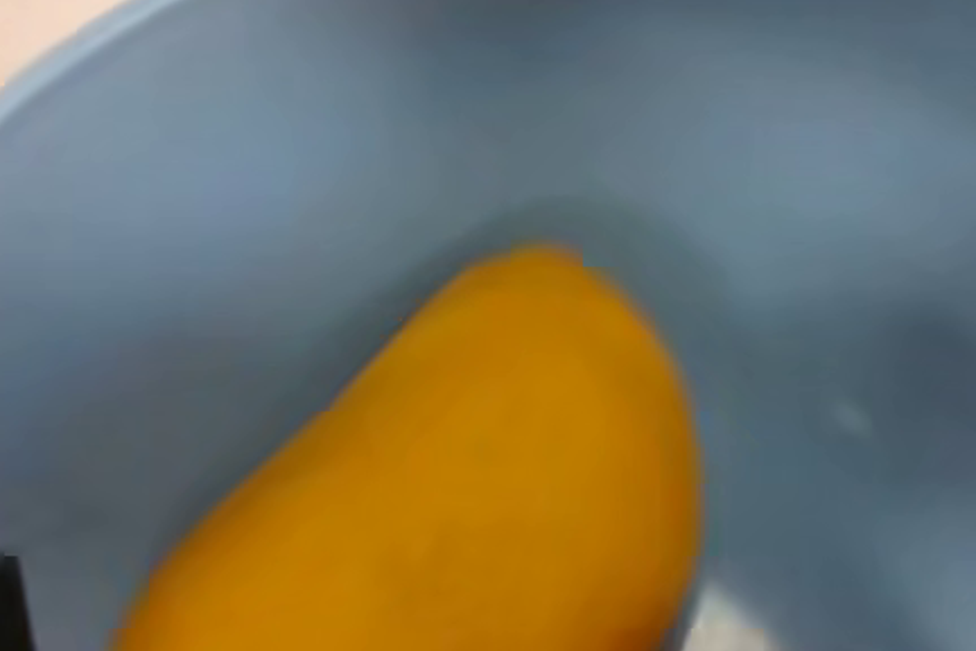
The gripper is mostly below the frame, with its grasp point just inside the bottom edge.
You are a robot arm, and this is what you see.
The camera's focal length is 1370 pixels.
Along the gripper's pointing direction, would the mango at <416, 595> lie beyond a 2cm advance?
yep
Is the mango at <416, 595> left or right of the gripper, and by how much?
22mm to the left
